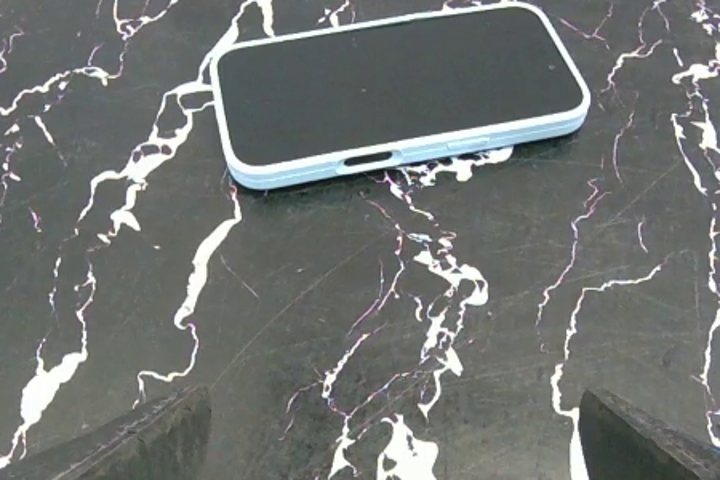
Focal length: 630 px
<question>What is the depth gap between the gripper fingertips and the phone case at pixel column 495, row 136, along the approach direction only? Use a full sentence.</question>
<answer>In the gripper's forward direction, the gap from the tips to the phone case measures 14 cm.</answer>
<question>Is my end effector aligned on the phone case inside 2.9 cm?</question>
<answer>No</answer>
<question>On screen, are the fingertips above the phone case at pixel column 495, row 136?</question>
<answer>No.</answer>
